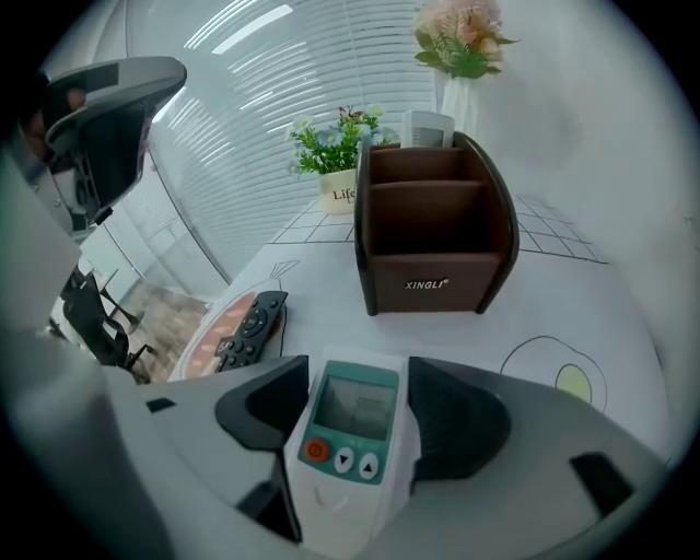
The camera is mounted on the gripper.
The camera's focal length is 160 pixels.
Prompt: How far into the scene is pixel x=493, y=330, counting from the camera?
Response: 107 millimeters.

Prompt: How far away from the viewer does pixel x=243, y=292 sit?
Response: 196 millimeters.

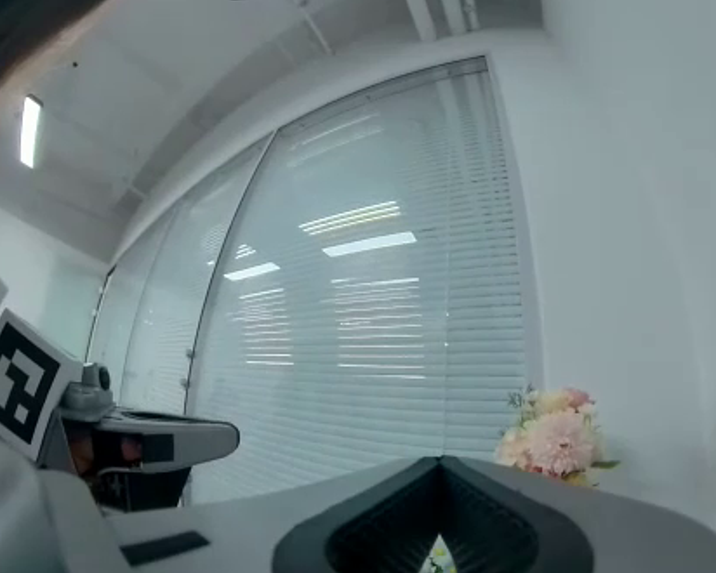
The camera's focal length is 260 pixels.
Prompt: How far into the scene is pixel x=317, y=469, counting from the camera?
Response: 518 millimeters.

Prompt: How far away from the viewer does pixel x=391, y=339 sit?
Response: 544 millimeters.

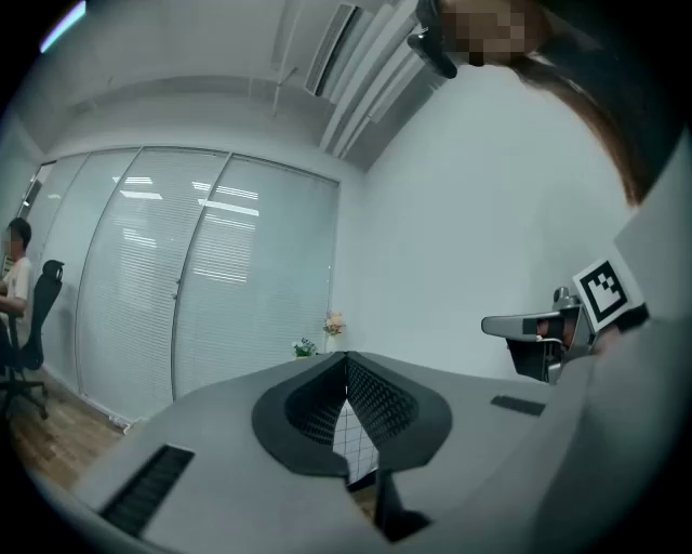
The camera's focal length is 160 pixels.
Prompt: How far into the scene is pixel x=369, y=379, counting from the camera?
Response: 80 millimeters.

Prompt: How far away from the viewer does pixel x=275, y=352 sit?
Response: 1021 millimeters.

